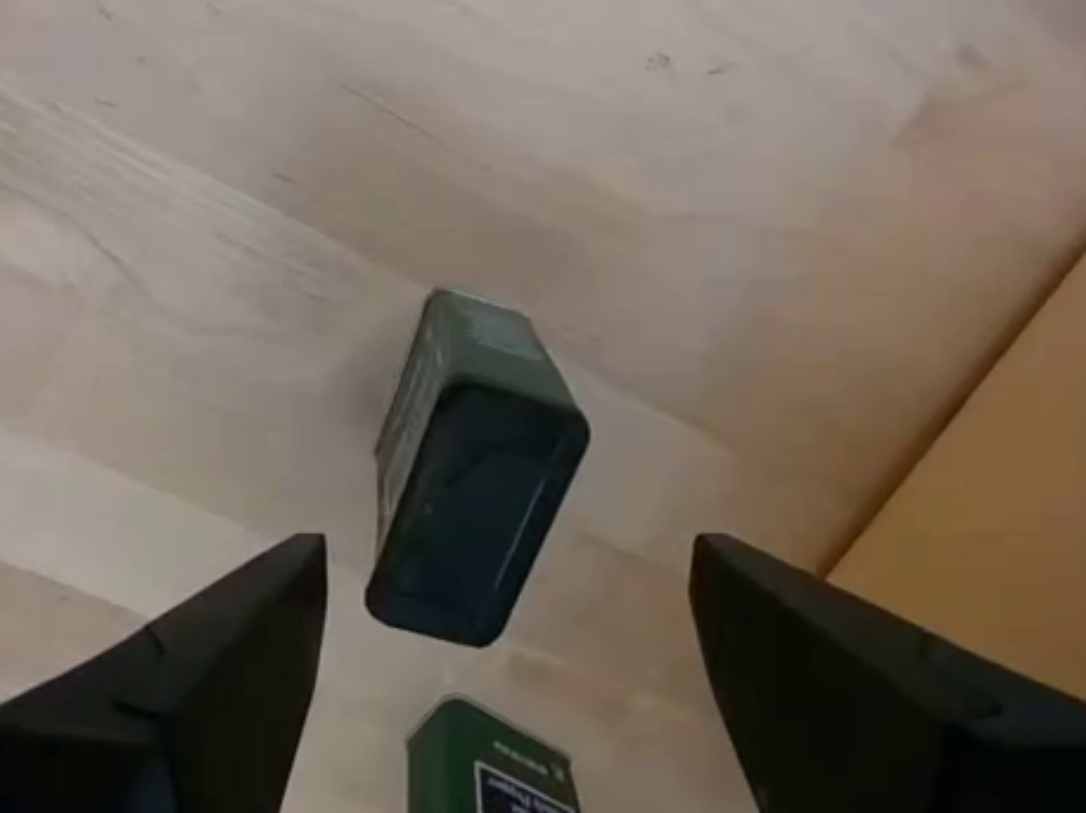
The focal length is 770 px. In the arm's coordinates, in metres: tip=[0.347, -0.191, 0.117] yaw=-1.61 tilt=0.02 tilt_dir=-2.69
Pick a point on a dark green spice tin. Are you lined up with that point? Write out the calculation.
Dark green spice tin: at (494, 804)
Where the gripper would land: (494, 469)
Gap right in the picture ≈ 0.009 m
Gap up in the picture ≈ -0.141 m
Picture right, in the arm's axes = (cos(yaw), sin(yaw)) = (cos(-1.61), sin(-1.61)) = (-0.039, -0.999)
Picture up, in the arm's axes = (-sin(yaw), cos(yaw)) = (0.999, -0.039)
Move = gap right × picture right + gap up × picture up = 0.009 × (-0.039, -0.999) + (-0.141) × (0.999, -0.039) = (-0.141, -0.003) m
New position = tip + move = (0.347, -0.191) + (-0.141, -0.003) = (0.206, -0.194) m
Distance to move = √((-0.141)² + (-0.003)²) = 0.141 m
Lined up (within 0.02 m)? 0.141 ≥ 0.02, so no
